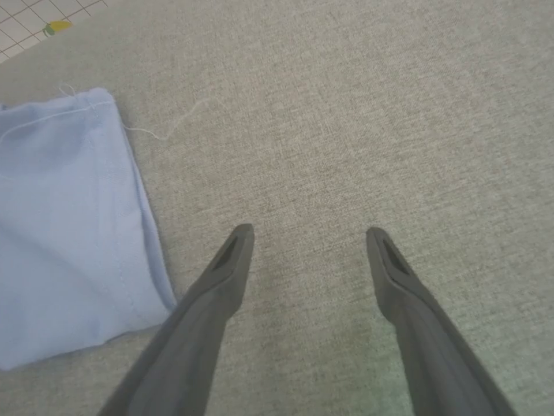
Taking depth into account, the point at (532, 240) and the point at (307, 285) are 0.084 metres apart.
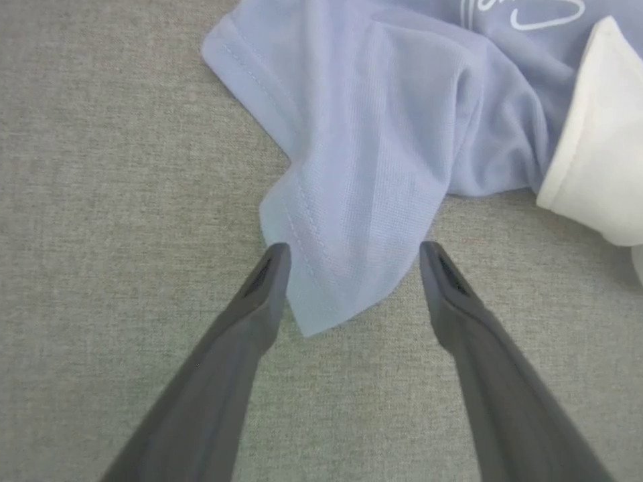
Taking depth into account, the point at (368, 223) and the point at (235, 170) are 0.060 metres apart.
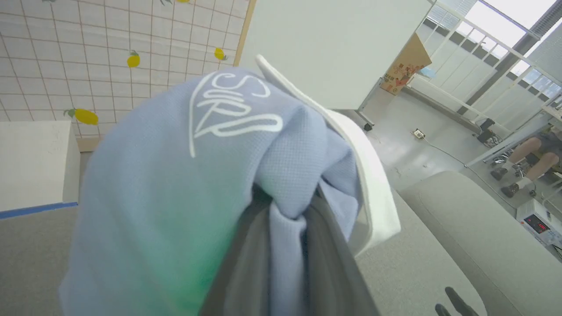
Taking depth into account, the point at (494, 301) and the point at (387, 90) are 2.724 metres apart.
